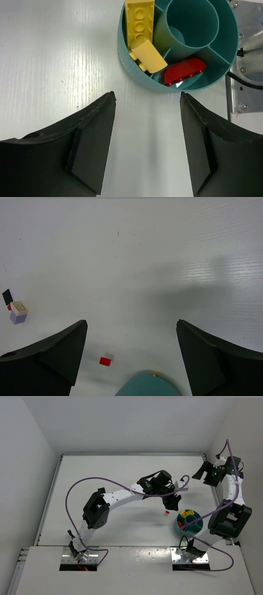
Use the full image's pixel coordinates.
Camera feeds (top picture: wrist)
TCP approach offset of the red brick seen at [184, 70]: 9.2 centimetres
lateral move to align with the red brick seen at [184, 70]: Right 4.5 centimetres
